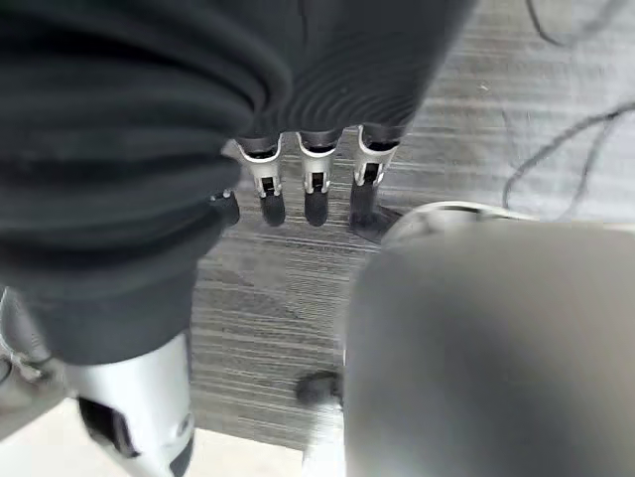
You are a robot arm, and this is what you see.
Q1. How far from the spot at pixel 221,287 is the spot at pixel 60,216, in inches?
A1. approx 25.4in

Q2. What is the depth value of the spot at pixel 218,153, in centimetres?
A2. Its depth is about 6.9cm.

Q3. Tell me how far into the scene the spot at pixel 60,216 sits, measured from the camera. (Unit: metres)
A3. 0.049m, roughly.

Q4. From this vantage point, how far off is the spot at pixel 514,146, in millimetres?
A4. The spot at pixel 514,146 sits about 532mm away.

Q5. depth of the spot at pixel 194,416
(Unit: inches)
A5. The depth is 28.9in.

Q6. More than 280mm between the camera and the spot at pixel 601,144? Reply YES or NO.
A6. YES.

